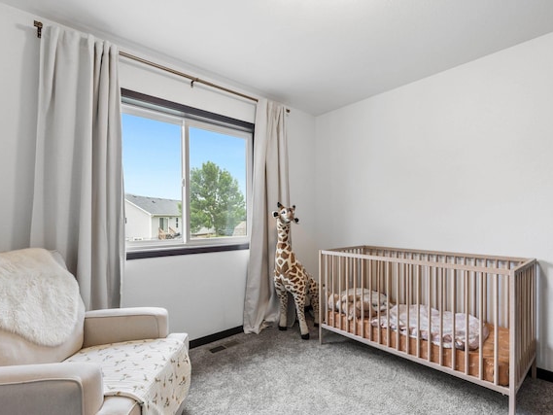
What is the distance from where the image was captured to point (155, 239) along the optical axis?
2.43 m

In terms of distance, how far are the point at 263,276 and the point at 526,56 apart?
272cm

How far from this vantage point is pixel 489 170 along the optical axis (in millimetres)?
2264

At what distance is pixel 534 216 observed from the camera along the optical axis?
2.05m

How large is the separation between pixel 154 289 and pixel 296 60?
6.99ft

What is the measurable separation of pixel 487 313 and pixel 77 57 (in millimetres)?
3370

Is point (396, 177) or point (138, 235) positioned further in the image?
point (396, 177)

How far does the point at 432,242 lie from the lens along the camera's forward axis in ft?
8.52

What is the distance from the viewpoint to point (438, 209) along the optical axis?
2558mm

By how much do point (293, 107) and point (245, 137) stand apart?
74cm

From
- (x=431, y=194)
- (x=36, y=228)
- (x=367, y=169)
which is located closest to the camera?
(x=36, y=228)

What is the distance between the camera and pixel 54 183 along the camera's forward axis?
70.2 inches

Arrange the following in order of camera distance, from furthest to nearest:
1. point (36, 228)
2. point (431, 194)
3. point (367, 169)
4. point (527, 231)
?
point (367, 169)
point (431, 194)
point (527, 231)
point (36, 228)

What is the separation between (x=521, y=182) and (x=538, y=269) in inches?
24.2

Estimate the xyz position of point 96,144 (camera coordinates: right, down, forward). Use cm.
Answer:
(-120, -42, 195)

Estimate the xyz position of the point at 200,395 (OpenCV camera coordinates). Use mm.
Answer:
(-468, 1156, 1815)

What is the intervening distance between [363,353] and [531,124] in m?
2.07

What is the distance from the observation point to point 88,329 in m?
1.59

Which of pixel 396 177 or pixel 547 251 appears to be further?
pixel 396 177

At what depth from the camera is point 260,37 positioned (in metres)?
2.06

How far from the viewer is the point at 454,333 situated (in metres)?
1.77

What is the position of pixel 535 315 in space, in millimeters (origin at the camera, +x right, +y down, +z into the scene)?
(1778, 740, 2031)

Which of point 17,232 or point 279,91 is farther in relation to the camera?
point 279,91
